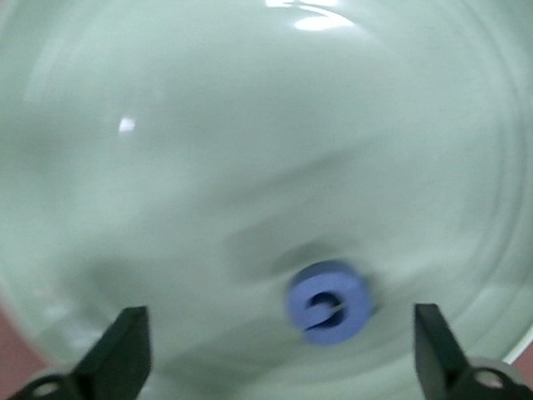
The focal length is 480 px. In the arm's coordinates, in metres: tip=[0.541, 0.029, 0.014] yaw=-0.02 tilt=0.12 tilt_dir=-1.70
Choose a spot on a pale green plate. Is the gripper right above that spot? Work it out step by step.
Pale green plate: at (270, 63)
Going straight down, the gripper lands at: (284, 292)
Offset right in the picture ≈ -0.003 m
Offset up in the picture ≈ 0.085 m
Picture right, in the arm's axes = (cos(yaw), sin(yaw)) = (cos(-0.02), sin(-0.02)) = (1.000, -0.020)
Picture up, in the arm's axes = (-sin(yaw), cos(yaw)) = (0.020, 1.000)
Move = offset right × picture right + offset up × picture up = -0.003 × (1.000, -0.020) + 0.085 × (0.020, 1.000) = (-0.001, 0.085) m
New position = tip + move = (0.541, 0.029) + (-0.001, 0.085) = (0.540, 0.114) m
Length of the move = √((-0.001)² + 0.085²) = 0.085 m
Lined up (within 0.02 m)? 0.085 ≥ 0.02, so no
